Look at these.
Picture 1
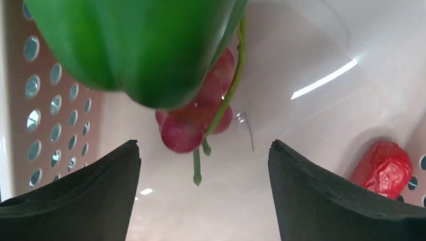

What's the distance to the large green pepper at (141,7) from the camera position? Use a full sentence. From the viewpoint of this photo, the large green pepper at (141,7) is 2.6 inches away.
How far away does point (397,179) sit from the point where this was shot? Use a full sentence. From the lens, point (397,179) is about 6.9 inches away.
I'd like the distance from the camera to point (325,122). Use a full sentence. Point (325,122) lies at roughly 7.4 inches from the camera.
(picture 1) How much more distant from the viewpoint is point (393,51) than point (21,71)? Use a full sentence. Depth-wise, point (393,51) exceeds point (21,71) by 2.4 inches.
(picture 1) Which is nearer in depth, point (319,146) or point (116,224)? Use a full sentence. From the camera's viewpoint, the closer of point (319,146) and point (116,224) is point (116,224).
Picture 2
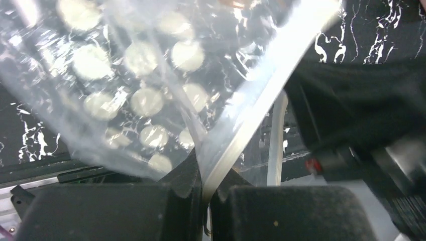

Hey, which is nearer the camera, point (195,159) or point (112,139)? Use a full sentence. Looking at point (195,159) and point (112,139), what sits nearer the lens is point (195,159).
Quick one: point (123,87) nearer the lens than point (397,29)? Yes.
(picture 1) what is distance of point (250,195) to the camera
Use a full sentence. The camera is separated from point (250,195) by 8.6 inches.
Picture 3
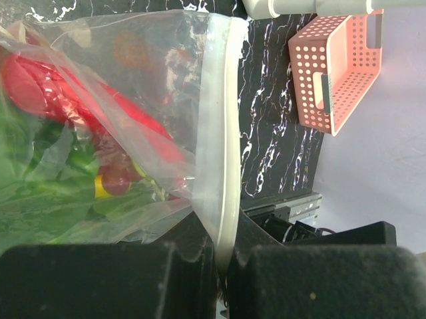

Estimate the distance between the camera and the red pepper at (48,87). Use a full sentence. By my estimate, the red pepper at (48,87) is 9.0 inches from the camera.
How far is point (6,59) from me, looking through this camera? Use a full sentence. The distance from the camera to point (6,59) comes out to 9.0 inches.
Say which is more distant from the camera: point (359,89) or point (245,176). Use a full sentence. Comparing point (359,89) with point (245,176), the object at greater depth is point (359,89).
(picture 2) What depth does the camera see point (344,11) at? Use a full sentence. The camera sees point (344,11) at a depth of 14.5 inches.
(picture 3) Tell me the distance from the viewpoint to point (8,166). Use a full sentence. Point (8,166) lies at roughly 9.5 inches from the camera.
